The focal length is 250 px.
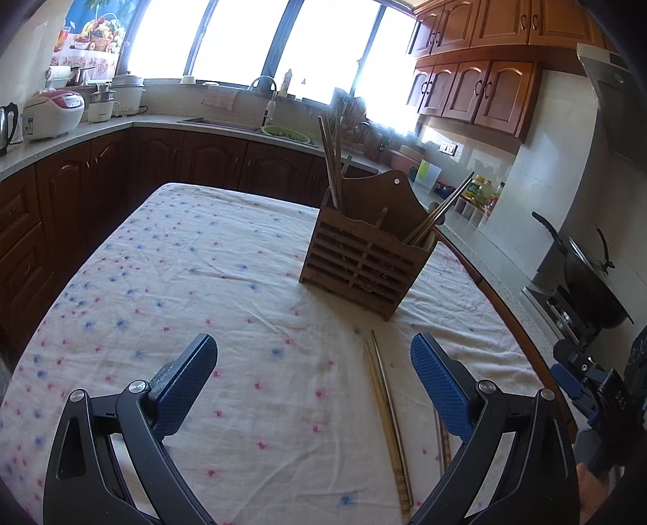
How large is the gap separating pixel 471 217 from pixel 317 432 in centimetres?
115.3

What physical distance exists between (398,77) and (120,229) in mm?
2144

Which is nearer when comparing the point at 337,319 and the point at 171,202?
the point at 337,319

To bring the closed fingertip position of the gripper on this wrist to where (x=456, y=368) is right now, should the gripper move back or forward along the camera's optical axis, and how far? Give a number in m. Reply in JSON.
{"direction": "back", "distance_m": 0.053}

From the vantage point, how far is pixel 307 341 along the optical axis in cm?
26.4

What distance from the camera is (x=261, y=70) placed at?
1.448 m

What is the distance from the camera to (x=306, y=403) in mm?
202

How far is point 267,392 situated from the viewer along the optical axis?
200mm

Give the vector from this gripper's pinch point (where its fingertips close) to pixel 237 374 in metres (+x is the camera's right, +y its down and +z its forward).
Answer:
(-0.067, 0.065, 0.074)

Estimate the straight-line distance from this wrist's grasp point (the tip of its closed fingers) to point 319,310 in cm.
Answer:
18.4

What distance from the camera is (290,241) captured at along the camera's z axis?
431 millimetres

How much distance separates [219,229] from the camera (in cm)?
39.6

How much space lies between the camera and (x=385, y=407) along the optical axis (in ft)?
0.709

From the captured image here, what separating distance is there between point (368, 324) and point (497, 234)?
86.1 cm

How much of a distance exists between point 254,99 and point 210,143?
2.017 feet

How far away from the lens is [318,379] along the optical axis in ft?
0.746

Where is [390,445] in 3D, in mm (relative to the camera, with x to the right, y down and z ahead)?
(74, 168, 179)

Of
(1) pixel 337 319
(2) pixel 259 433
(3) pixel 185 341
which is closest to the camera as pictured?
(2) pixel 259 433

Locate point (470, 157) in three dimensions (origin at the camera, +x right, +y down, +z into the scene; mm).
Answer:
(993, -670, 1217)

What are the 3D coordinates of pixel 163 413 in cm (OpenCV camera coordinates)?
(-4.8, 4.8, 6.0)

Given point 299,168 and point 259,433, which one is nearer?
point 259,433

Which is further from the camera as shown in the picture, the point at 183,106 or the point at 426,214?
the point at 183,106

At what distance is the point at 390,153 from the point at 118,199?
5.890 ft

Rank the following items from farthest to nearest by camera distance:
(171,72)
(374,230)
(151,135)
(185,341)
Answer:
(171,72) → (151,135) → (374,230) → (185,341)

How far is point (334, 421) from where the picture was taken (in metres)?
0.192

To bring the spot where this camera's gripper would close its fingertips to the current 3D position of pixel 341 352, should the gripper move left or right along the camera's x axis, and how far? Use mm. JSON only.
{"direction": "right", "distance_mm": 34}

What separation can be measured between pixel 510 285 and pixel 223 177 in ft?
4.368
